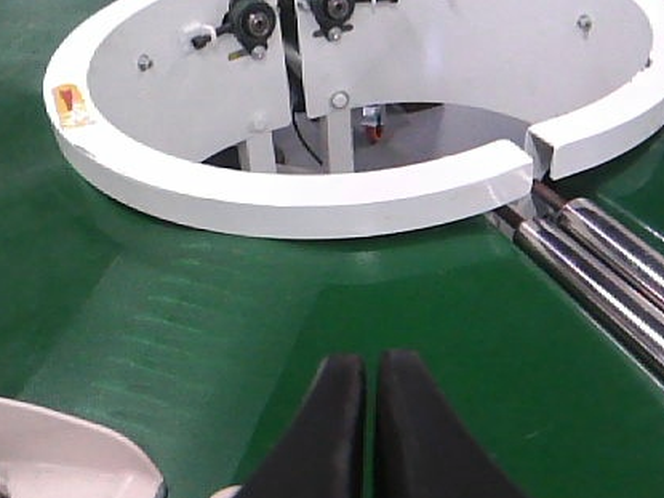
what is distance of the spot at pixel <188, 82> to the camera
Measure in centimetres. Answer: It's roughly 96.8 cm from the lens.
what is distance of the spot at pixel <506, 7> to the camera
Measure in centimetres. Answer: It's roughly 100.3 cm from the lens.
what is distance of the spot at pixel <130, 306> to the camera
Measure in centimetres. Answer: It's roughly 55.8 cm from the lens.
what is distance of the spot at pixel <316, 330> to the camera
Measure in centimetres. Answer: It's roughly 52.7 cm from the lens.
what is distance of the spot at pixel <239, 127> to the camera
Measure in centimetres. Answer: It's roughly 107.1 cm from the lens.
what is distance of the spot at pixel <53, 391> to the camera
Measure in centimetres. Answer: It's roughly 50.4 cm from the lens.
